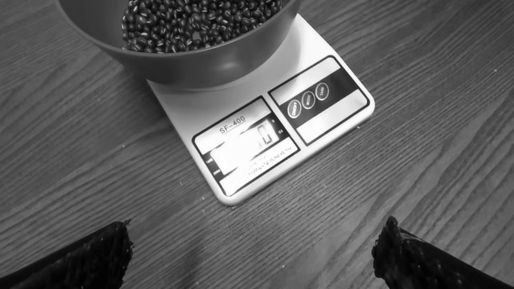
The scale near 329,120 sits one hundred forty-one millimetres from the gripper's fingertips.
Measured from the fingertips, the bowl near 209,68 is one hundred three millimetres away.
